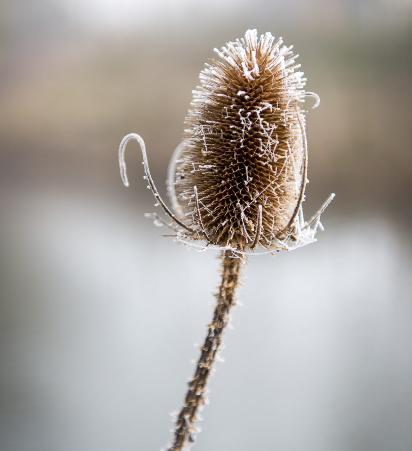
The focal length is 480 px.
Figure out the length of the spiny husk. Give it in meters.
Answer:
It's about 0.068 m long.
How far should the jaws open to grab the spiny husk? Give it in meters.
Answer:
Something like 0.037 m.
How far from the camera would you say the spiny husk is? Give it in meters.
Answer:
Roughly 0.144 m from the viewpoint.
